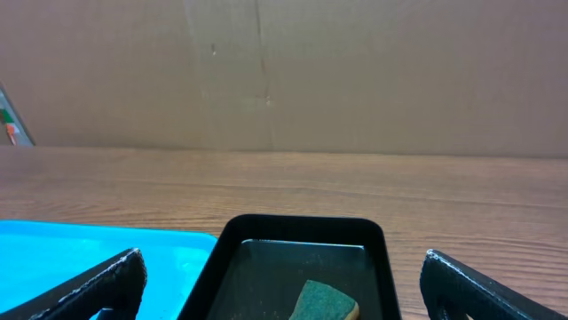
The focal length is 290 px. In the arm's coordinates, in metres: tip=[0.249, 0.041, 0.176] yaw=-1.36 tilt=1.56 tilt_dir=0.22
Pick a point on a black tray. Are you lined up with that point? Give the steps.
Black tray: at (275, 250)
Spot straight below the gripper: below the image
Gap right in the image ≈ -0.022 m
Gap up in the image ≈ 0.208 m
Image right, in the arm's axes = (cos(yaw), sin(yaw)) = (cos(-1.36), sin(-1.36)) = (0.209, -0.978)
Image up, in the arm's axes = (-sin(yaw), cos(yaw)) = (0.978, 0.209)
Move = gap right * image right + gap up * image up = -0.022 * (0.209, -0.978) + 0.208 * (0.978, 0.209) = (0.199, 0.065) m
Target = tip + move = (0.249, 0.041) + (0.199, 0.065) = (0.448, 0.106) m
Distance to move = sqrt(0.199^2 + 0.065^2) = 0.209 m
Lined up (within 0.02 m)? 0.209 >= 0.02, so no
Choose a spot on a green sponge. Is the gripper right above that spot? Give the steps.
Green sponge: at (324, 303)
Spot straight below the gripper: below the image
Gap right in the image ≈ 0.028 m
Gap up in the image ≈ 0.107 m
Image right, in the arm's axes = (cos(yaw), sin(yaw)) = (cos(-1.36), sin(-1.36)) = (0.209, -0.978)
Image up, in the arm's axes = (-sin(yaw), cos(yaw)) = (0.978, 0.209)
Move = gap right * image right + gap up * image up = 0.028 * (0.209, -0.978) + 0.107 * (0.978, 0.209) = (0.110, -0.005) m
Target = tip + move = (0.249, 0.041) + (0.110, -0.005) = (0.359, 0.036) m
Distance to move = sqrt(0.110^2 + (-0.005)^2) = 0.110 m
Lined up (within 0.02 m)? 0.110 >= 0.02, so no
